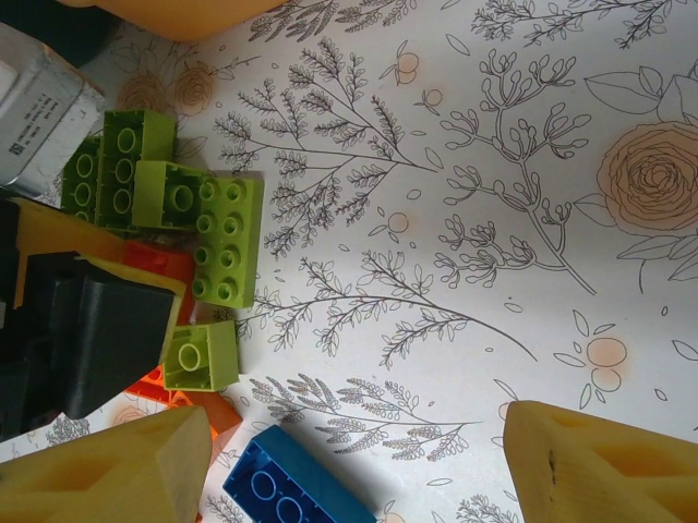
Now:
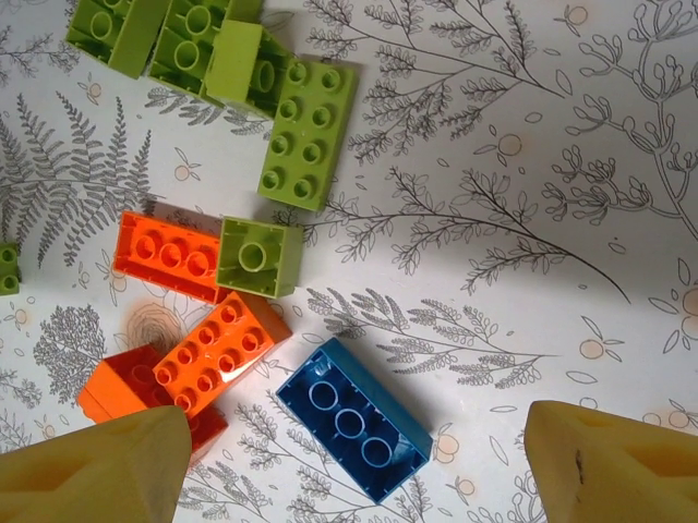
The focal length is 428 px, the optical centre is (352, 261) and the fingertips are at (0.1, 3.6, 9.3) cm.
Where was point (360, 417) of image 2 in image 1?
[297, 505]
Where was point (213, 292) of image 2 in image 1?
[167, 394]
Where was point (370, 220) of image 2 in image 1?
[291, 309]
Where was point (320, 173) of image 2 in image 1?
[237, 275]
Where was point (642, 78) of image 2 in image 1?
[502, 144]
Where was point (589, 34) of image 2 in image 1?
[447, 112]
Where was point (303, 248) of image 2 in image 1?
[241, 342]
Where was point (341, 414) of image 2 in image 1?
[281, 503]
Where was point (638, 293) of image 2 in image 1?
[542, 350]
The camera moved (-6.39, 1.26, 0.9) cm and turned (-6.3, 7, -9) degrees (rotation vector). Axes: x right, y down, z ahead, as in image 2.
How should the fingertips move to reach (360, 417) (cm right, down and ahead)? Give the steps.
Same point in image 1: (297, 505)
Lens distortion: small
Without the rotation = (297, 505) rotated by (6.3, -7, 9) degrees = (214, 437)
Disparity in x = 214 - 360 = -146 px
Pixels from centre = 214 - 352 = -138 px
Depth = (focal length · move right - pixels from centre · move ahead) / disparity = (428 · (-6.39) - (-138) · 0.9) / (-146) = (-2734.92 - (-124.2)) / (-146) = -2610.72 / (-146) = 17.9 cm
Right of the camera = (x - centre x) · depth / focal length = (360 - 352) · 17.9 / 428 = 0.3 cm
Down from the camera = (y - centre y) · depth / focal length = (417 - 261) · 17.9 / 428 = 6.5 cm
Offset = (right, down, depth) - fingertips = (0.3, 6.5, 17.9) - (0.1, 3.6, 9.3) = (0.2, 2.9, 8.6) cm
Between the fingers? no
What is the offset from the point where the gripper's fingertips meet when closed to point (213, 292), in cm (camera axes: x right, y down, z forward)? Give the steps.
Same point in image 1: (167, 394)
Lens distortion: small
Without the rotation = (167, 394) rotated by (6.3, -7, 9) degrees = (91, 315)
Disparity in x = 91 - 213 = -122 px
Pixels from centre = 91 - 352 = -261 px
Depth = (focal length · move right - pixels from centre · move ahead) / disparity = (428 · (-6.39) - (-261) · 0.9) / (-122) = (-2734.92 - (-234.9)) / (-122) = -2500.02 / (-122) = 20.5 cm
Right of the camera = (x - centre x) · depth / focal length = (213 - 352) · 20.5 / 428 = -6.7 cm
Down from the camera = (y - centre y) · depth / focal length = (292 - 261) · 20.5 / 428 = 1.5 cm
Offset = (right, down, depth) - fingertips = (-6.7, 1.5, 20.5) - (0.1, 3.6, 9.3) = (-6.8, -2.1, 11.2) cm
Between the fingers? no
